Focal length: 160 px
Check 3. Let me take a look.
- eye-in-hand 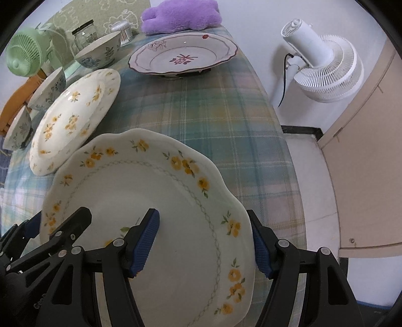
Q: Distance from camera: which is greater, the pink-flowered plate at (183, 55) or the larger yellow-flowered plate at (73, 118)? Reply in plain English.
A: My answer is the pink-flowered plate.
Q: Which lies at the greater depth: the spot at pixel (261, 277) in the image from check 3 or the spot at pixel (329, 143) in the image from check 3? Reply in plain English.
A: The spot at pixel (329, 143) in the image from check 3 lies farther out.
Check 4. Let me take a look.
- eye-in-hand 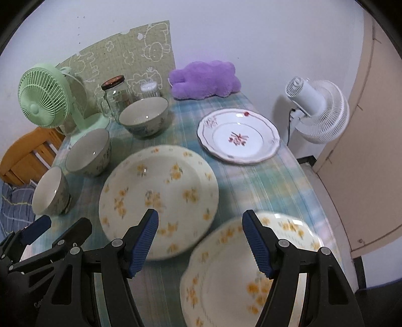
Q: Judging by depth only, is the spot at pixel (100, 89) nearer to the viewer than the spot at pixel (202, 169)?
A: no
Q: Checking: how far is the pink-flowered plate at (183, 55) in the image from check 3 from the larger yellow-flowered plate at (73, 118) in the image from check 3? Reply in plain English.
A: approx 22.4 cm
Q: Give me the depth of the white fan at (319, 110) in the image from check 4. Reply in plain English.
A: Close to 42.3 cm.
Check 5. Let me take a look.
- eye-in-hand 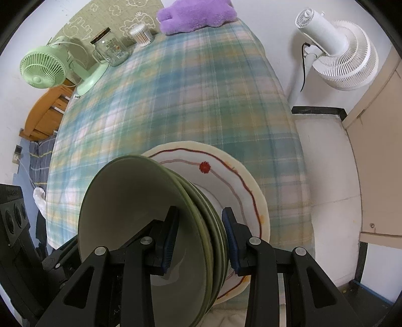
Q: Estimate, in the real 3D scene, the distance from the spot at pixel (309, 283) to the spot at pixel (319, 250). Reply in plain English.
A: My estimate is 104.3 cm.
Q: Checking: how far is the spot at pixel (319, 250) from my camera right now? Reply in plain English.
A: 66.7 cm, roughly.
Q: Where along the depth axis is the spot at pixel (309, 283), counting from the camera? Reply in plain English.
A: About 4.6 cm.
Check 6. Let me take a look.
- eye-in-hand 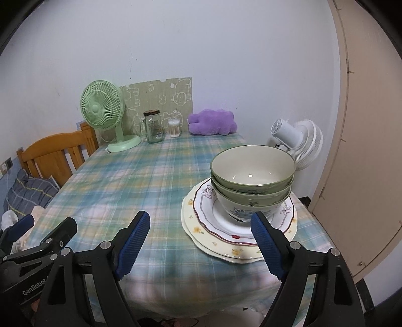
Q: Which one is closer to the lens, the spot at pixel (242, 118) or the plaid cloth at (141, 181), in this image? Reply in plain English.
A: That's the plaid cloth at (141, 181).
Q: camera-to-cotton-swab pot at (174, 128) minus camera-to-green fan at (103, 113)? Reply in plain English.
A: It's 21.1 cm farther away.
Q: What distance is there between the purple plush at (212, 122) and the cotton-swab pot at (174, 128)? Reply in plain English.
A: ~17.5 cm
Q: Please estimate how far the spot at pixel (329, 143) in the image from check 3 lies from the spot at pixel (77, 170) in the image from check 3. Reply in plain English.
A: The distance is about 128.7 cm.
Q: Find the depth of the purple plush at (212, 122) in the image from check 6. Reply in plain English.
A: Roughly 68.2 cm from the viewpoint.
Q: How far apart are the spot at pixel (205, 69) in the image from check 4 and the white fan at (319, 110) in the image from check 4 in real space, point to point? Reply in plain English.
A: About 44.6 cm apart.
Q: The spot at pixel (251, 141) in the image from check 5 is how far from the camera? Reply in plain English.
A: Maybe 20.2 cm.
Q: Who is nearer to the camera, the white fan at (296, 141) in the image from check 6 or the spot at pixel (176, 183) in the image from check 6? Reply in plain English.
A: The spot at pixel (176, 183) in the image from check 6 is nearer the lens.
